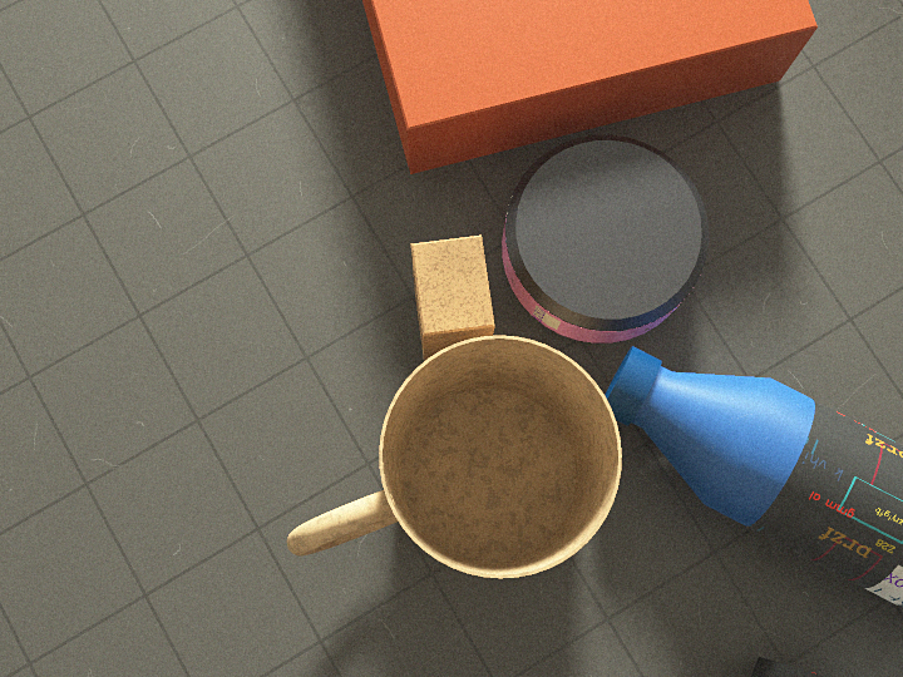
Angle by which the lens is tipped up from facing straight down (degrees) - 11°
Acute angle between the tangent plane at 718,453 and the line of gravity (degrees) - 53°
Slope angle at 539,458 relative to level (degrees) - 0°
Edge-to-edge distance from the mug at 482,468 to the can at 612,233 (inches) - 1 inch
